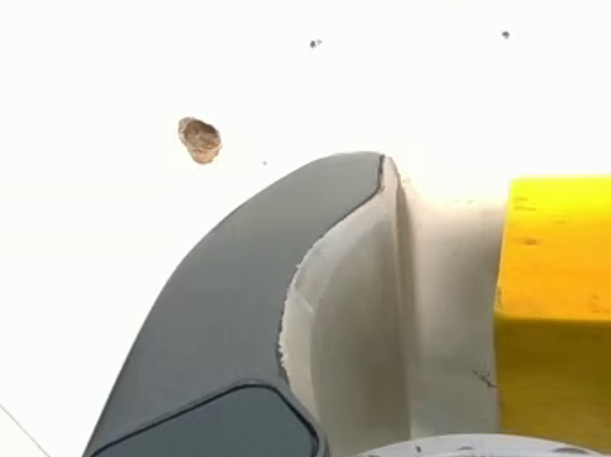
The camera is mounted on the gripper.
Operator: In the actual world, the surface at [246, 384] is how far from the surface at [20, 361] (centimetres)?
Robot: The distance is about 15.9 cm.
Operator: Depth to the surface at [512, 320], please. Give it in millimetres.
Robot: That's 98 mm.
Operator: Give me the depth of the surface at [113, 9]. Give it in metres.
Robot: About 0.136 m from the camera.
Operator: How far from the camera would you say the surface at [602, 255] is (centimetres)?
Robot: Maybe 10.3 cm.
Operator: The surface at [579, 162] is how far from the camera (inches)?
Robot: I'd estimate 4.9 in.
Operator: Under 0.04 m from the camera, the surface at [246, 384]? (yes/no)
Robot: no
